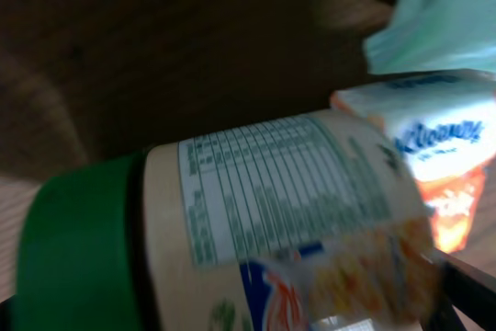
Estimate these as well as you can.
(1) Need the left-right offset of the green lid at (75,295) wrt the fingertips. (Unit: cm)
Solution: left: 3.4 cm
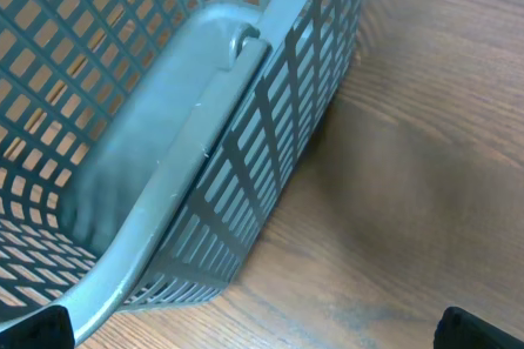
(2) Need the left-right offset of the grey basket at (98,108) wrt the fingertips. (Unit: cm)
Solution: left: 17.8 cm
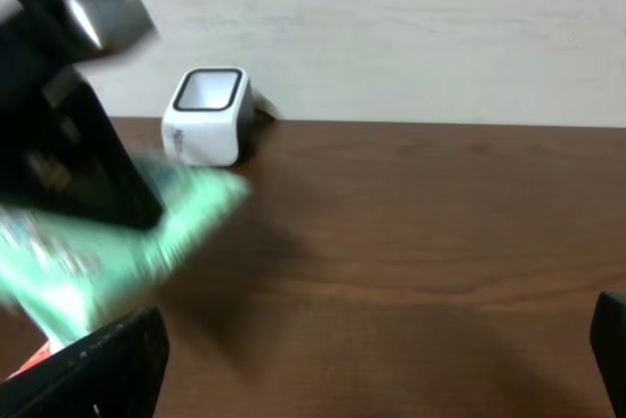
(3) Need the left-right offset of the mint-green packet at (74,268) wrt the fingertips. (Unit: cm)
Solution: left: 12.7 cm
